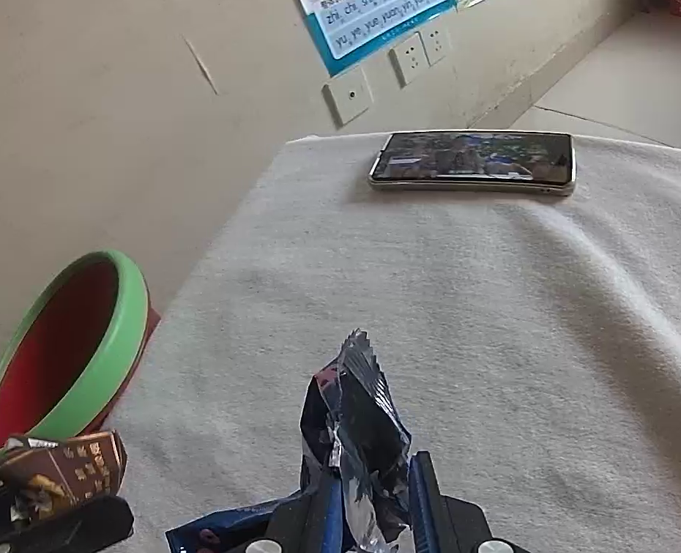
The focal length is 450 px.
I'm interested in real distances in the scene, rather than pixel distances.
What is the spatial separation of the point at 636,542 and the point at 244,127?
27.25 inches

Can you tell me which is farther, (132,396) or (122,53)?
(122,53)

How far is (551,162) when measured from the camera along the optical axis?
30.8cm

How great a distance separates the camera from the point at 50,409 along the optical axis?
1.474 feet

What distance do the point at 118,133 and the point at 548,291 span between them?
1.813 feet

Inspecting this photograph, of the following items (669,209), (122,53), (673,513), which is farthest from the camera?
(122,53)

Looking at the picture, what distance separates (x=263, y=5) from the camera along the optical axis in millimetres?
601

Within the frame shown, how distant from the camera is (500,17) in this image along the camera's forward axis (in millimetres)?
975

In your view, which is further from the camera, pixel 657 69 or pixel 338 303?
pixel 657 69

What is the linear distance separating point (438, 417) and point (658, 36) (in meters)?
2.078

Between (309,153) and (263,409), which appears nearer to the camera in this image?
(263,409)

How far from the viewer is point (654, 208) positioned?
0.849ft

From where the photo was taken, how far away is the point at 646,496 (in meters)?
0.153

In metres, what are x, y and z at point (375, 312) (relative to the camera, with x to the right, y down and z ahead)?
(0.022, 0.022, 0.282)

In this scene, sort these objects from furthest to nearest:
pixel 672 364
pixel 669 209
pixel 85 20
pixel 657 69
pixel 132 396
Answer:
pixel 657 69, pixel 85 20, pixel 132 396, pixel 669 209, pixel 672 364

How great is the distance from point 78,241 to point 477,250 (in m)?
0.521

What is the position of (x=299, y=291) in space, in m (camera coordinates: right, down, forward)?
(-0.029, 0.011, 0.318)

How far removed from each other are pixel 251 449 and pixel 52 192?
468 mm

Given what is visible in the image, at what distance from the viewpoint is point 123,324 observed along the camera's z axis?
33.4cm

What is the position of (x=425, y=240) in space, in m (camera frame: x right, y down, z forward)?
(0.059, -0.026, 0.308)

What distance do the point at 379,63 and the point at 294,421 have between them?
0.746m

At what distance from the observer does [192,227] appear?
66.7 cm

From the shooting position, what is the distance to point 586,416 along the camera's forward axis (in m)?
0.191
